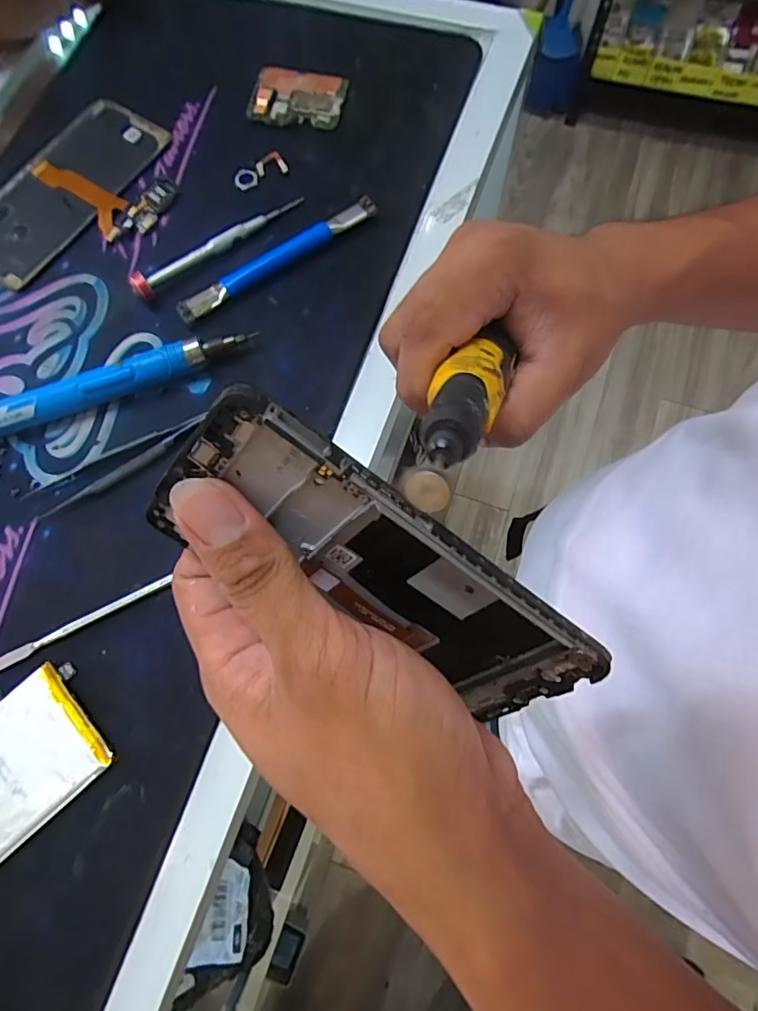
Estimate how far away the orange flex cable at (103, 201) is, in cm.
35.6
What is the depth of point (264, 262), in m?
0.321
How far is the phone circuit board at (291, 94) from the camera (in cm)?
36.9
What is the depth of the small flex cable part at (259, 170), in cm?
35.2
